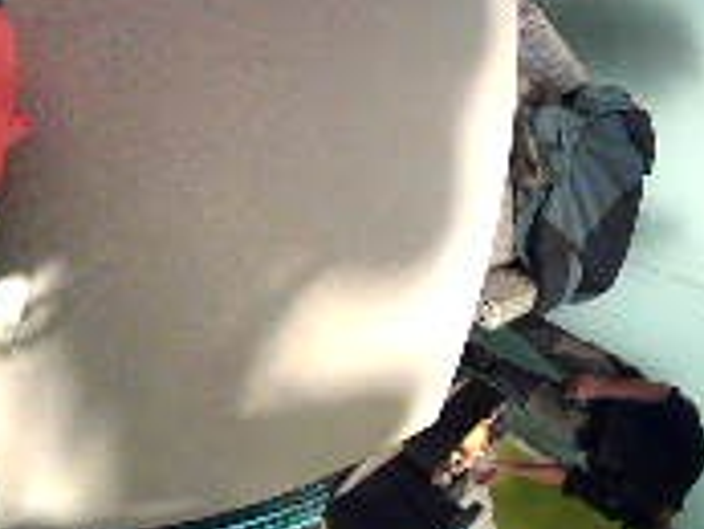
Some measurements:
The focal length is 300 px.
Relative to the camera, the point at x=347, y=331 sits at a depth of 0.165 m.
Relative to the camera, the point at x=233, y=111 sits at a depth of 0.094 m.
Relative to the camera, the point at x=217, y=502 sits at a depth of 0.149 m.
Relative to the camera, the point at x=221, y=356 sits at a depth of 0.122 m.
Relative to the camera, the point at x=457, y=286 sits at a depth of 0.224 m.
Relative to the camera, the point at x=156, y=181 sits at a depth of 0.086 m.
